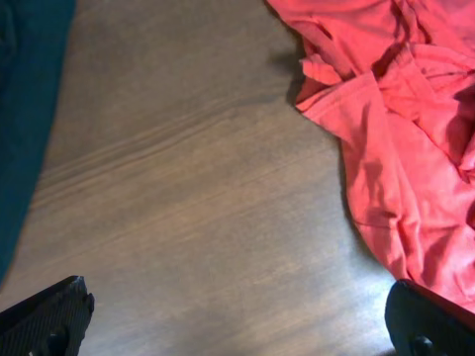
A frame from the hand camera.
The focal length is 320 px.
Should you shift left or right to be lined up with the red garment @ (439,112)? right
How far must the end effector move forward until its tips are level with the red garment @ (439,112) (inches)? 9.6 inches
